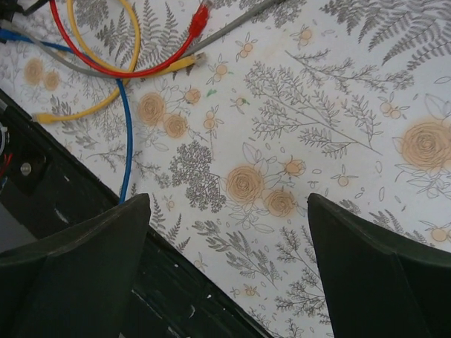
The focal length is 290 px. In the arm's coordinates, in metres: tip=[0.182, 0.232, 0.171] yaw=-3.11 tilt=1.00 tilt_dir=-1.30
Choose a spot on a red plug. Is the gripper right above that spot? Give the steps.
Red plug: pixel (201, 16)
Going straight down, the gripper lands at: (282, 193)
Gap right in the image ≈ -0.084 m
Gap up in the image ≈ 0.195 m
Image right, in the arm's axes = (cos(yaw), sin(yaw)) = (cos(-3.11), sin(-3.11)) = (-1.000, -0.032)
Image up, in the arm's axes = (-sin(yaw), cos(yaw)) = (0.032, -1.000)
Move = gap right · image right + gap up · image up = -0.084 · (-1.000, -0.032) + 0.195 · (0.032, -1.000) = (0.090, -0.192) m
New position = tip + move = (0.182, 0.232) + (0.090, -0.192) = (0.272, 0.040) m
Length of the move = √(0.090² + (-0.192)²) = 0.212 m
Lined up (within 0.02 m)? 0.212 ≥ 0.02, so no
